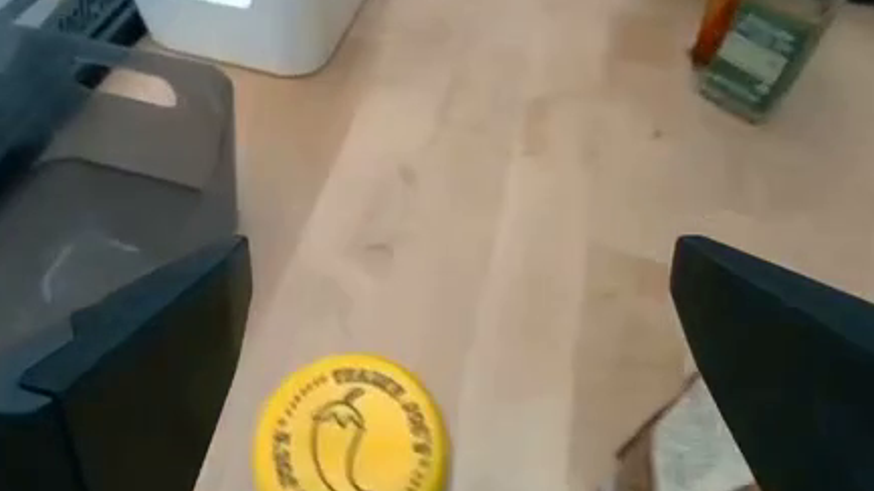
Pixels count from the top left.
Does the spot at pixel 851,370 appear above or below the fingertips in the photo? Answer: below
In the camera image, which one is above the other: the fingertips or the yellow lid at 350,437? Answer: the fingertips
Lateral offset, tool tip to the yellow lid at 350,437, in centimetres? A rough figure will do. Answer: 2 cm to the left
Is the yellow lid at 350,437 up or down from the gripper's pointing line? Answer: down
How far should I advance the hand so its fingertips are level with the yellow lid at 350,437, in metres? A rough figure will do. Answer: 0.03 m
